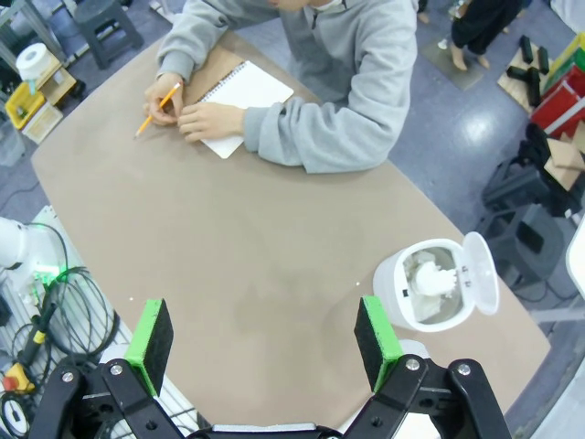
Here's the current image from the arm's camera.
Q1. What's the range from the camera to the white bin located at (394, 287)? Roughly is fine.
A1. About 45 cm.

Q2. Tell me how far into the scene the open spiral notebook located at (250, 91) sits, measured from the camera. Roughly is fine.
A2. Roughly 67 cm.

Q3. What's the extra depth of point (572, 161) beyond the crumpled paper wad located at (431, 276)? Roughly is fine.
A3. About 60 cm further away.

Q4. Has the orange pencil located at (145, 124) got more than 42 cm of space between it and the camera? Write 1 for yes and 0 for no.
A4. 1

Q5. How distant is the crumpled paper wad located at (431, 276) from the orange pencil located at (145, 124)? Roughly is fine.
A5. Looks like 62 cm.

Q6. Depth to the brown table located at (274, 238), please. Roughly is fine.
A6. Depth: 60 cm.

